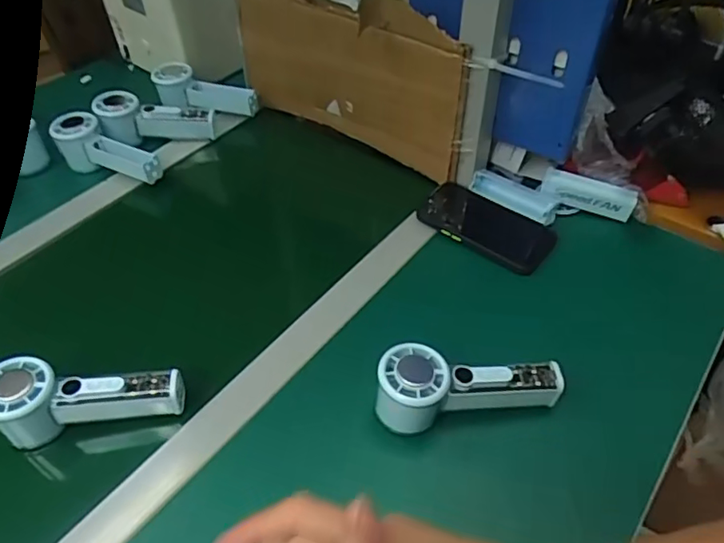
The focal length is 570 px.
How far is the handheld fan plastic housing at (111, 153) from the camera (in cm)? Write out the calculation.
Endpoints: (53, 119), (154, 184)
Actual span ≈ 14.9 cm
Span in the image = sqrt((154 - 53)^2 + (184 - 119)^2) = 120 px
Depth = focal length * actual span / span in the image = 570 * 14.9 / 120 = 70.8 cm
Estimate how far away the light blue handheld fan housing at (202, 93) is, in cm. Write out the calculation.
Endpoints: (150, 79), (257, 99)
Actual span ≈ 15.3 cm
Span in the image = sqrt((257 - 150)^2 + (99 - 79)^2) = 109 px
Depth = focal length * actual span / span in the image = 570 * 15.3 / 109 = 80.0 cm
